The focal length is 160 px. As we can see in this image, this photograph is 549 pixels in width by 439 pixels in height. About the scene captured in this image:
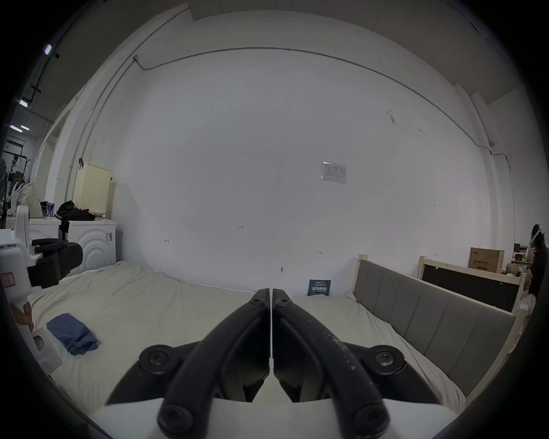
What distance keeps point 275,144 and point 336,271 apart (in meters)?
1.125

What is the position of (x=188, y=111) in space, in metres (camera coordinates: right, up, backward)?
(-0.841, 1.058, -1.196)

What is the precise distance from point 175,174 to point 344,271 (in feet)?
5.290

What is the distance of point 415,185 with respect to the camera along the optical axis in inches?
47.84

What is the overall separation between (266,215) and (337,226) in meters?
0.556

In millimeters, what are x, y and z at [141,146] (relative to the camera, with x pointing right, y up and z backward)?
(-1363, 753, -1185)

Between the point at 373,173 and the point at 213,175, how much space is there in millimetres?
1345

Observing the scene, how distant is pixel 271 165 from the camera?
1200 millimetres

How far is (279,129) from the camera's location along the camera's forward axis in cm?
120.9

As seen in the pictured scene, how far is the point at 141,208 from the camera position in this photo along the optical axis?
1.171 meters

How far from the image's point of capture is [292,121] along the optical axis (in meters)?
1.214

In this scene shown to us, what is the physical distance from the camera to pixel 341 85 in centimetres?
124.8

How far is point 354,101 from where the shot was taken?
124.0 centimetres

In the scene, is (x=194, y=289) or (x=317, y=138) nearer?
(x=194, y=289)

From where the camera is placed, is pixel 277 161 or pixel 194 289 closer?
pixel 194 289

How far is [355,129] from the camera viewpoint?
4.025ft

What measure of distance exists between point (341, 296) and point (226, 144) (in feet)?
4.949

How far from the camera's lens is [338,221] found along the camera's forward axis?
3.930 feet

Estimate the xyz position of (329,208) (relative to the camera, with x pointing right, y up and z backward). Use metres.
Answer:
(0.418, 0.089, -1.200)

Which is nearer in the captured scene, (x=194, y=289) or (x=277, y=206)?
(x=194, y=289)

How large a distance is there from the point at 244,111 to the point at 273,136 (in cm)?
37.8
